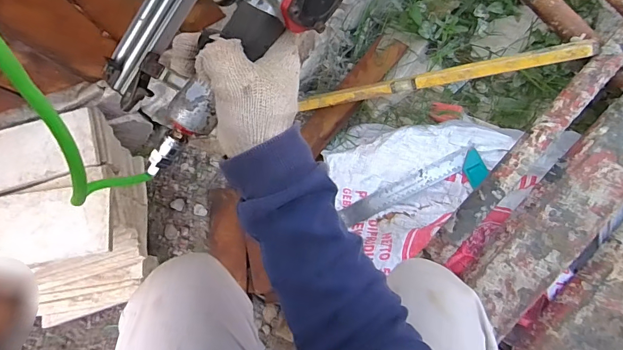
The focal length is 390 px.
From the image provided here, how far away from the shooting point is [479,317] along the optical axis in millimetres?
493

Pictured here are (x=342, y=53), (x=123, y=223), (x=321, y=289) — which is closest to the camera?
(x=321, y=289)

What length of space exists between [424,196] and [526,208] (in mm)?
200

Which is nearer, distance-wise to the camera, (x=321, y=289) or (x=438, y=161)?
(x=321, y=289)

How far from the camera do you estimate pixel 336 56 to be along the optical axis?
2.910 feet

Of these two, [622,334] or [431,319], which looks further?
[622,334]

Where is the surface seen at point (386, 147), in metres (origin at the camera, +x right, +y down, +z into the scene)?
(0.153, -0.057, 0.771)

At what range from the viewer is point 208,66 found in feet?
1.010

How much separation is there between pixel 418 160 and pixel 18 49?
623mm

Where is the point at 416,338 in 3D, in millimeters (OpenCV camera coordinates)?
(97, 148, 359)

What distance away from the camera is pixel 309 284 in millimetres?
353

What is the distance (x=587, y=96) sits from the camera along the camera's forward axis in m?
0.556

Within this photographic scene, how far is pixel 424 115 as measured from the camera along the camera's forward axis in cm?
85.4

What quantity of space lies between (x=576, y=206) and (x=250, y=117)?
0.506m

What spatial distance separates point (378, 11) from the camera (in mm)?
935

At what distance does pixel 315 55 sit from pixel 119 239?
53.3 cm

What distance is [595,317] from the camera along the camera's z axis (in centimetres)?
52.8

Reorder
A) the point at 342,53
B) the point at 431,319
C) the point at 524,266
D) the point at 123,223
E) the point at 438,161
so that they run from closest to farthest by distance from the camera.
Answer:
the point at 431,319
the point at 524,266
the point at 123,223
the point at 438,161
the point at 342,53

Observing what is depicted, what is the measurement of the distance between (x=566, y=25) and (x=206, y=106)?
0.612 metres

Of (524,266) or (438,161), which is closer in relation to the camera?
(524,266)

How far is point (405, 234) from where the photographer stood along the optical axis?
0.684 metres

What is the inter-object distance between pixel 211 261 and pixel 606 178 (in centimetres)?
58.1

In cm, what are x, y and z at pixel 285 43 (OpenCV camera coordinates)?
(-2.1, -11.4, 33.6)
